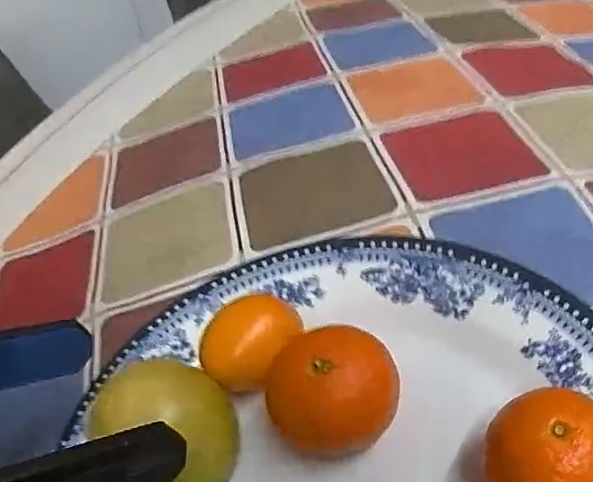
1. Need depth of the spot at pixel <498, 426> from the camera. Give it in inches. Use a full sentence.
Relative to the camera, the spot at pixel <498, 426> sits at a depth of 5.3 inches.
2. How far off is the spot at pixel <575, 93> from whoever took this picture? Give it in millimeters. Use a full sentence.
Looking through the camera, the spot at pixel <575, 93> is about 290 millimeters away.
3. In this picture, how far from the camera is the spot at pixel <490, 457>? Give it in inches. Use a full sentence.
The distance from the camera to the spot at pixel <490, 457> is 5.2 inches.
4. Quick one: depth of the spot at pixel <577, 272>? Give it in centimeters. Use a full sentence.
Measured from the camera, the spot at pixel <577, 272> is 19.8 centimeters away.
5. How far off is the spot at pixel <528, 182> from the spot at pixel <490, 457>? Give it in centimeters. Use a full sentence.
The 3D distance between the spot at pixel <490, 457> and the spot at pixel <528, 182> comes to 14.9 centimeters.
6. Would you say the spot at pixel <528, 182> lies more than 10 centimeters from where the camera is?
yes
